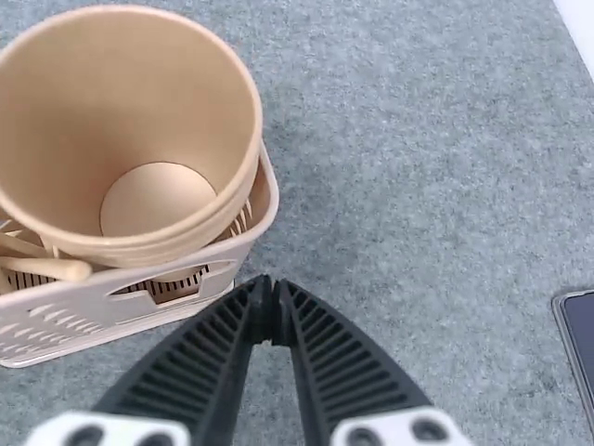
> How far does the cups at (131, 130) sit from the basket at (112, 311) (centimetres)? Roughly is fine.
8 cm
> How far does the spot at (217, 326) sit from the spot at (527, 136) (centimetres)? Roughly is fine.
38 cm
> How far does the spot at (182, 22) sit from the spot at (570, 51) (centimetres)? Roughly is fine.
46 cm
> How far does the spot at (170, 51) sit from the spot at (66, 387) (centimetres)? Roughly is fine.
21 cm
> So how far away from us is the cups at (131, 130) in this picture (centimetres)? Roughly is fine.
17 cm
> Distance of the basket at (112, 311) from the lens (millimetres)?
188 mm
